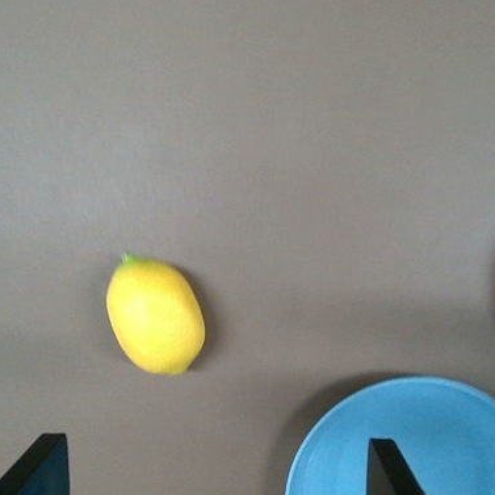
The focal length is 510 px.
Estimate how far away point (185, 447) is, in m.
0.409
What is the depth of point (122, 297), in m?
0.344
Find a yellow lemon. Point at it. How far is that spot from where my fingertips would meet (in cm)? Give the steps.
Where the fingertips would meet: at (219, 463), depth: about 16.4 cm
Yellow lemon: at (155, 314), depth: about 34.0 cm
Forward = object depth - fingertip depth = 34.0 - 16.4 = 17.6 cm
Right of the fingertips: about -5.3 cm
Down from the fingertips: about -3.3 cm
Distance = sqrt(forward^2 + right^2 + down^2) = sqrt(17.6^2 + (-5.3)^2 + (-3.3)^2) = 18.7 cm
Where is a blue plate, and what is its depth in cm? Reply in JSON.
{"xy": [470, 454], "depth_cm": 40.0}
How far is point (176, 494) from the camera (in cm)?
41.1
